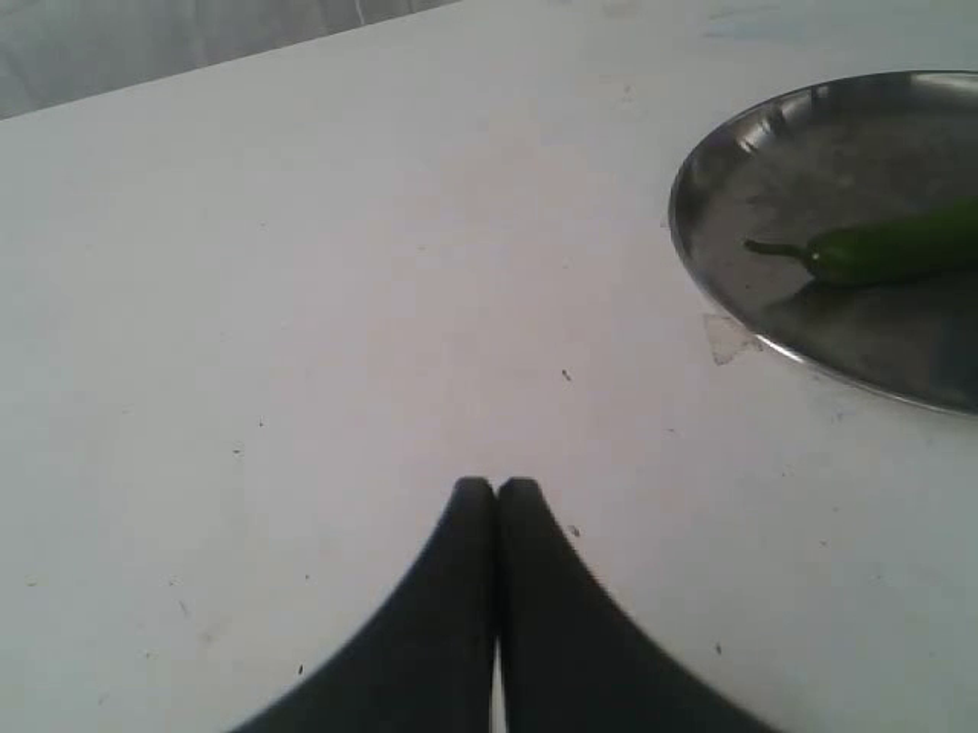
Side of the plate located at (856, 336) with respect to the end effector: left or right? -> Easy: right.
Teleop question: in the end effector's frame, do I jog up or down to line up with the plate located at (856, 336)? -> The gripper should go down.
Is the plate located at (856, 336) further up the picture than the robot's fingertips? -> Yes.
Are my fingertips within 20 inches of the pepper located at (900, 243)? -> yes
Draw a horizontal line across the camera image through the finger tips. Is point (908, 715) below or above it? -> In the camera image, point (908, 715) is below the finger tips.
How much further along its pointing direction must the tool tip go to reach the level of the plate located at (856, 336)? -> Approximately 178 millimeters.
